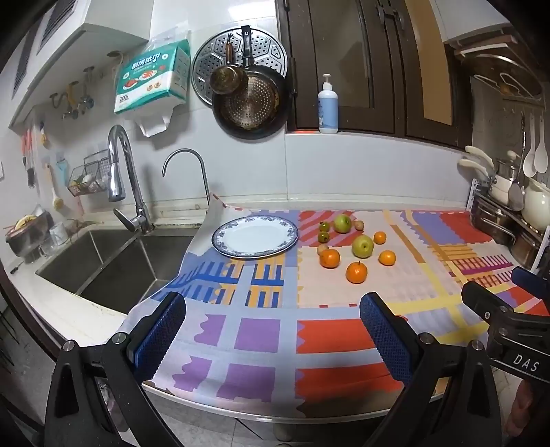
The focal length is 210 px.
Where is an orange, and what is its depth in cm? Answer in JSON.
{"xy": [356, 272], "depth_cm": 35.7}
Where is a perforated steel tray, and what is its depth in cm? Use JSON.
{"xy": [268, 53], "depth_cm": 43.6}
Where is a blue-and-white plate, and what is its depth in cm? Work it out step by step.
Location: (249, 236)
Endpoints: (211, 238), (298, 235)
Size in pixels = √((298 − 211)² + (238 − 235)²) = 87 px
Actual size ≈ 21.8 cm
Depth = focal length × actual size ÷ size in pixels = 210 × 21.8 ÷ 87 = 52.6 cm
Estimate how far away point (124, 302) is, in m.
0.540
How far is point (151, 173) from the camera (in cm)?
65.7
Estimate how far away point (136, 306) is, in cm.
33.4
